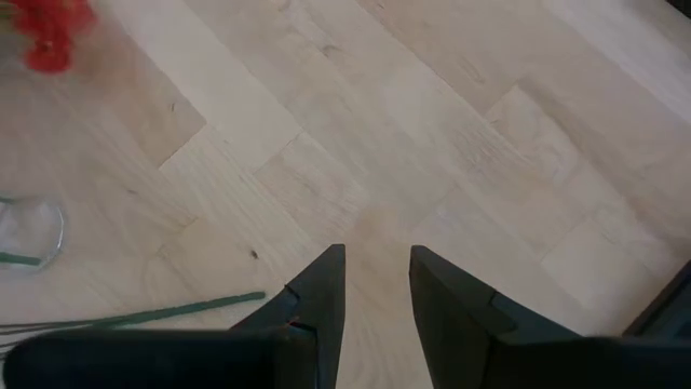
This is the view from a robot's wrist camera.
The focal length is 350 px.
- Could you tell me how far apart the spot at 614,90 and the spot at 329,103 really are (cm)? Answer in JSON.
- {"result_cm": 19.7}
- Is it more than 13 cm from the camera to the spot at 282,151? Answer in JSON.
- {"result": true}
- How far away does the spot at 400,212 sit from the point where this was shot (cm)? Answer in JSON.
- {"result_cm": 22.8}
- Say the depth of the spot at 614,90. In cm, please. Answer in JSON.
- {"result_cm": 23.8}
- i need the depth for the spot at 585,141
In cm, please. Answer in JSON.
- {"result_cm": 23.2}
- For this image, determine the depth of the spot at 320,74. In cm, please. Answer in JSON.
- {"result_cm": 24.9}
